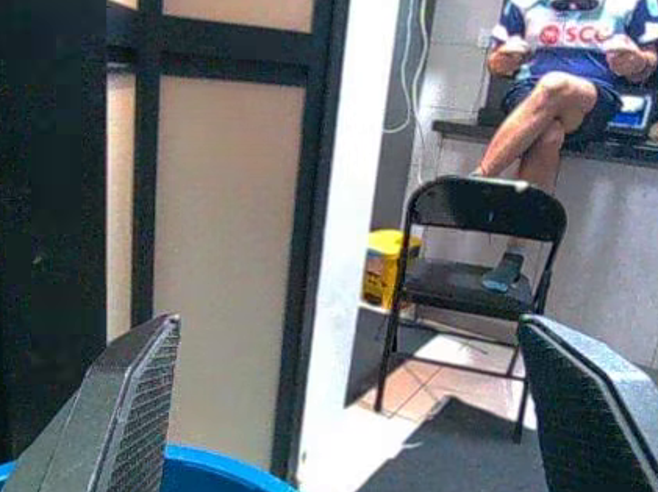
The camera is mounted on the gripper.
camera to point x=297, y=163 distance pls
Answer in millimeters. 1033
camera to point x=130, y=124 distance pls
Answer in millimeters. 868
camera to point x=255, y=410 distance pls
Answer in millimeters. 1121
camera to point x=219, y=475 distance pls
Answer in millimeters. 375
